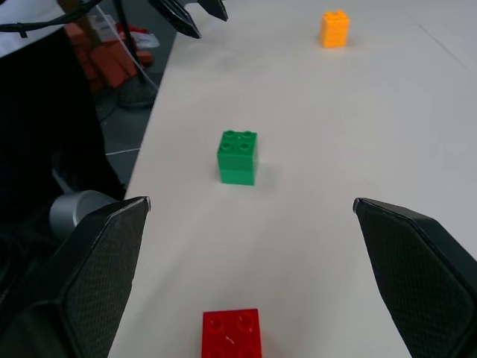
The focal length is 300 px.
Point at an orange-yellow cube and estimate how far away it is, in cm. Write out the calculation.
Position in the image: (335, 22)
Edges: (321, 28), (348, 28)
Apparent span = 348 - 321 = 27 px
Actual span ~ 3.7 cm
Depth = focal length * actual span / apparent span = 300 * 3.7 / 27 = 41.1 cm
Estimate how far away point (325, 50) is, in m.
0.422
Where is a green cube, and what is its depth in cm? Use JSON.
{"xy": [237, 153], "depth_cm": 24.0}
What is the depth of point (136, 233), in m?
0.090
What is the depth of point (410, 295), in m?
0.071
